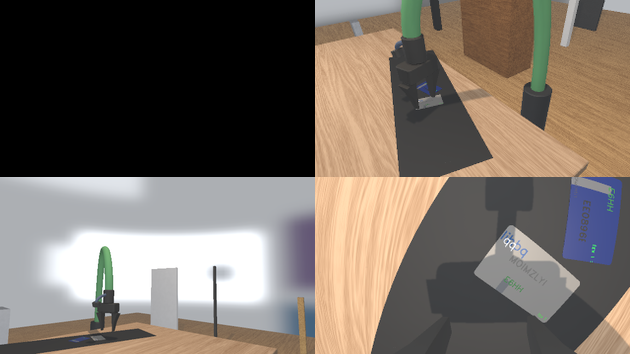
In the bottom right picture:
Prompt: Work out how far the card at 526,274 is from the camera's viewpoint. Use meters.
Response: Roughly 0.15 m from the viewpoint.

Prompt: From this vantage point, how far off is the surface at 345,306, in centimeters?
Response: 20 cm, roughly.

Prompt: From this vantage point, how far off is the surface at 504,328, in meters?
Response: 0.17 m.

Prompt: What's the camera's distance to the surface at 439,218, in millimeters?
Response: That's 155 mm.

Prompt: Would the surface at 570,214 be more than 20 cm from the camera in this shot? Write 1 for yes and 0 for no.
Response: 0

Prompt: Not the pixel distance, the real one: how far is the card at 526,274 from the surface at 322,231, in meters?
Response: Estimated: 0.25 m.

